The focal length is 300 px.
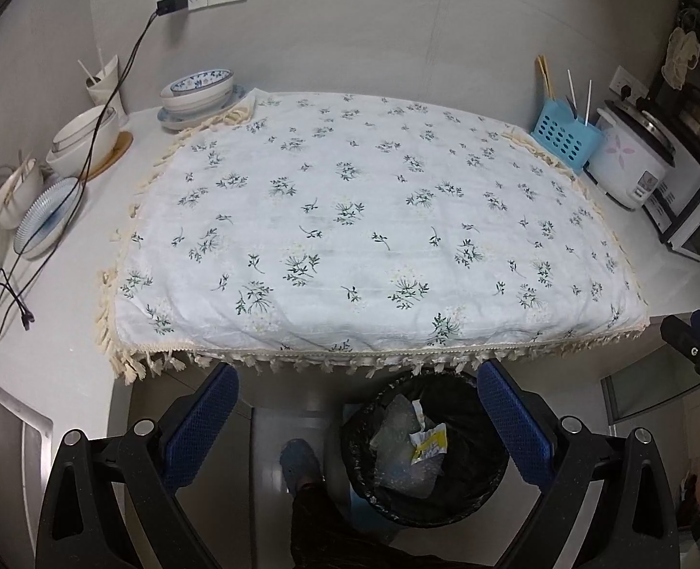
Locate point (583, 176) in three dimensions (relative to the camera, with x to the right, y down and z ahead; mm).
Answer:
(578, -271, 537)

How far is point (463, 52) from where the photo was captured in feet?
1.524

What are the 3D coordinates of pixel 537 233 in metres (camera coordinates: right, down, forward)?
(0.285, -0.078, 0.385)

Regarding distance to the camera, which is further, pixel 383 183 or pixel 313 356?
pixel 383 183

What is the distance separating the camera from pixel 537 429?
2.50 inches

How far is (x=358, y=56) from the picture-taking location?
493 millimetres

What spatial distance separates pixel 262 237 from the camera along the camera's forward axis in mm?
331

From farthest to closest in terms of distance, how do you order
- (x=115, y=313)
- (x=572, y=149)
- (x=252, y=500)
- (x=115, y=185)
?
(x=252, y=500) → (x=572, y=149) → (x=115, y=185) → (x=115, y=313)

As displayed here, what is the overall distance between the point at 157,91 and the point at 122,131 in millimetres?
135

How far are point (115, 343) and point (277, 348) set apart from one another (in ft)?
0.591

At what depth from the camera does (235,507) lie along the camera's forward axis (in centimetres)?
64.5

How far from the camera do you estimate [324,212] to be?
1.182 feet

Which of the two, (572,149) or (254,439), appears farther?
(254,439)

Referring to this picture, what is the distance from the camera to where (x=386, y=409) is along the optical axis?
0.528 meters

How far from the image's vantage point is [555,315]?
303mm

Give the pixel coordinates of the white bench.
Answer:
(670, 280)

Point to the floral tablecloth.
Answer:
[360, 218]

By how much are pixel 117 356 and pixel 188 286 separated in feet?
0.368

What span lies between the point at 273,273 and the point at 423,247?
17.3cm
